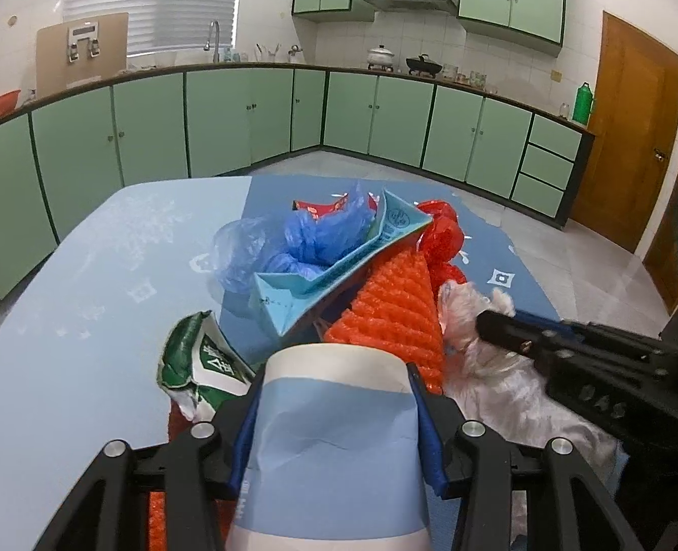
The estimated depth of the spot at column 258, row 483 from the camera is 6 centimetres.
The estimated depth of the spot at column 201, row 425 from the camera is 7 centimetres.
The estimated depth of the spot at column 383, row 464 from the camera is 7 centimetres.
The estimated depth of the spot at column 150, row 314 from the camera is 21 centimetres.
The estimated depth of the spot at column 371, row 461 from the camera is 7 centimetres.
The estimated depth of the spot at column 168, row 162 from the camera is 146 centimetres.
